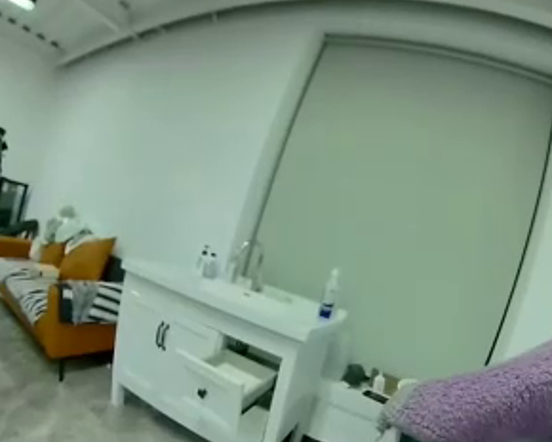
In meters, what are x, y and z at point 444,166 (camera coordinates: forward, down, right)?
(1.459, -0.349, 0.899)

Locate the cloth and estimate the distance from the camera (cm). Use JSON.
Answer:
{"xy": [539, 391], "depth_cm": 5.0}

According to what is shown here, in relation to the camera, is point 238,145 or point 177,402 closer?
point 177,402

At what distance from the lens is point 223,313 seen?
1101 mm

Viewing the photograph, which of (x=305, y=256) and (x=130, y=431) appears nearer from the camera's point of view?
(x=130, y=431)

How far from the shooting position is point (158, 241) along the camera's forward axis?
2.024 m

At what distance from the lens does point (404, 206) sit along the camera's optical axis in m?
1.504

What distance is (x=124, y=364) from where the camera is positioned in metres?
1.330

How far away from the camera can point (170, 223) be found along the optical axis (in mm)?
2007

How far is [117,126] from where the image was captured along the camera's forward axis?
8.627 feet

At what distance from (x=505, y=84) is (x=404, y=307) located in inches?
59.42

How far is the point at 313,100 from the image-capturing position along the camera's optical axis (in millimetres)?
1951

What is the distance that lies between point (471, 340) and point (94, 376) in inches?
87.41

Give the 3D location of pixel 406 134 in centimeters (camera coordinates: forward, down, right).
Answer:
(160.3, -53.8, 72.0)

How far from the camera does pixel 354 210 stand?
1.626 metres

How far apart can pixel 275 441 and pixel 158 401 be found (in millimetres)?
617

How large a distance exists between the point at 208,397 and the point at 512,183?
1.763 meters

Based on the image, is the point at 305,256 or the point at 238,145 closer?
the point at 305,256
